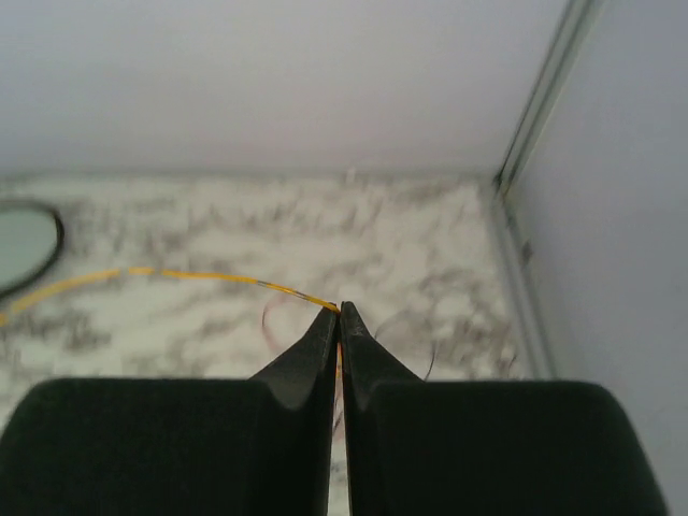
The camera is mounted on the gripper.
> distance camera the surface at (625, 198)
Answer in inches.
19.1 in
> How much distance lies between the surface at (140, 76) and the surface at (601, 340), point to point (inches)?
29.7 in
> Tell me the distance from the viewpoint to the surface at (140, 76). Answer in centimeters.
64.1 cm
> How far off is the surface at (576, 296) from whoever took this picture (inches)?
23.2 in
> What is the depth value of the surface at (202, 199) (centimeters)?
73.3 cm
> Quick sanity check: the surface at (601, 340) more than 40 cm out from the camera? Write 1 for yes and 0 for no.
1
